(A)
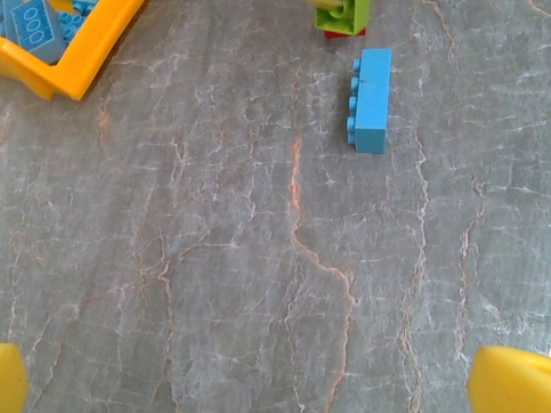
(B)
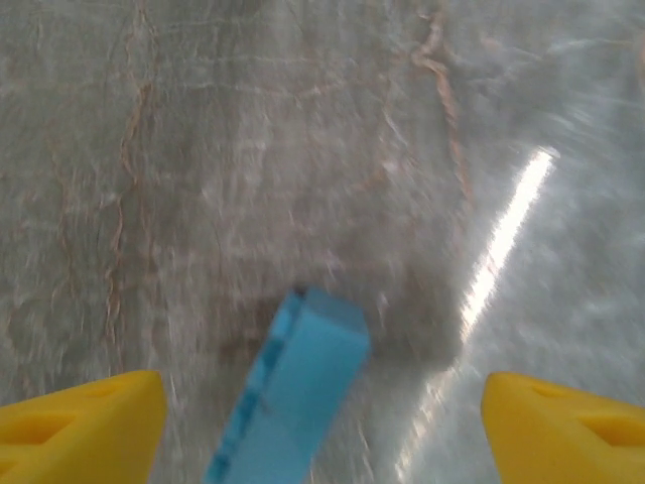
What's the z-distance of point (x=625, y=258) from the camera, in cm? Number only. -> 12.6
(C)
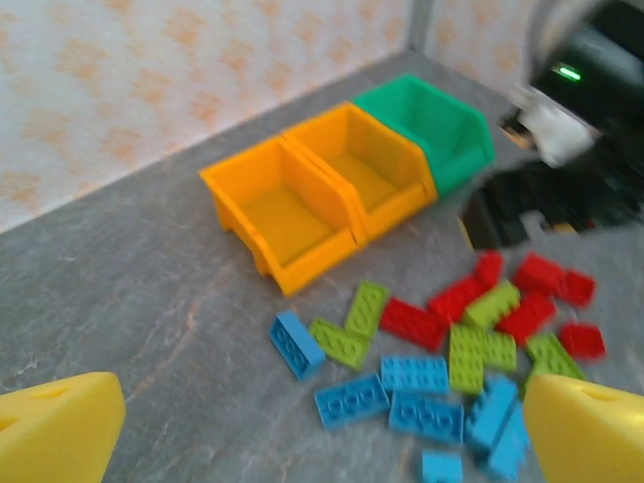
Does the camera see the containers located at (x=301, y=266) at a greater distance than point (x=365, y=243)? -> No.
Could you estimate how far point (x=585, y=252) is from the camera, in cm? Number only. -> 50.9
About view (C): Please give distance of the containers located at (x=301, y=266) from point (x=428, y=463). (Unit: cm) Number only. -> 22.1
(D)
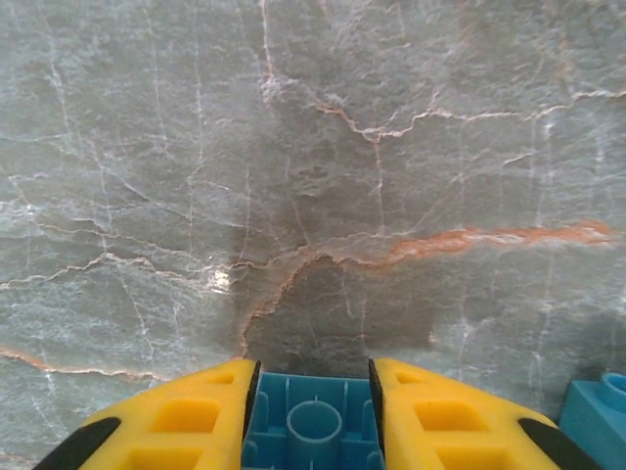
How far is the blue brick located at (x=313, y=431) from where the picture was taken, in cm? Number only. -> 9.4
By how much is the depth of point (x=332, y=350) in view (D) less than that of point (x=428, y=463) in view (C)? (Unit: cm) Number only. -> 22.8
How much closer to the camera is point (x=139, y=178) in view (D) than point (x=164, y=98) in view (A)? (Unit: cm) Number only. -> 27.0
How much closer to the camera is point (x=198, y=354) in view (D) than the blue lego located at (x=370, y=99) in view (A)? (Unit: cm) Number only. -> 18.5
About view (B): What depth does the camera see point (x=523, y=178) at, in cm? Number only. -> 12.4
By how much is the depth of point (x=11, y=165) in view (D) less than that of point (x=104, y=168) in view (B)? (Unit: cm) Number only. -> 3.3
